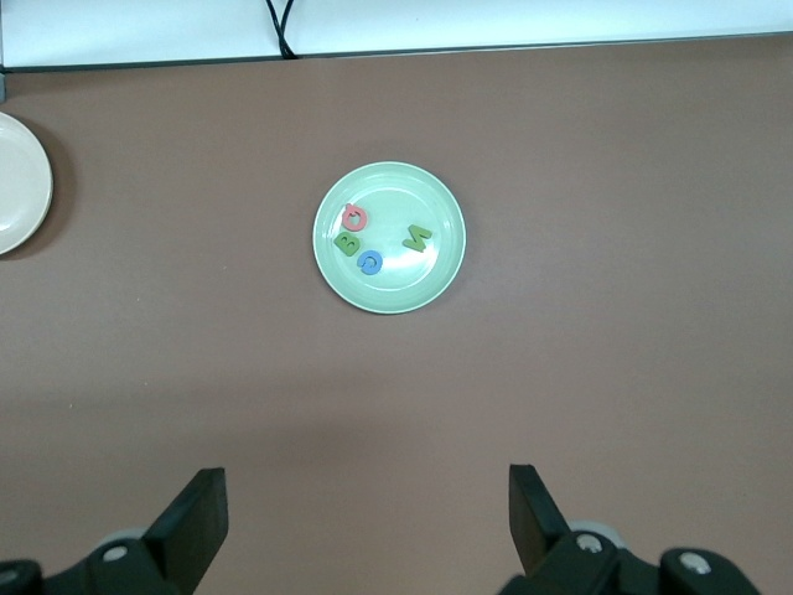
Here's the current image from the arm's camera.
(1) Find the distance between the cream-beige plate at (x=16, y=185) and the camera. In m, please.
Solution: 0.636
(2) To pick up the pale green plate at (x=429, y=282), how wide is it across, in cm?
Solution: 20.0
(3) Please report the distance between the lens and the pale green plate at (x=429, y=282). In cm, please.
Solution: 63.3
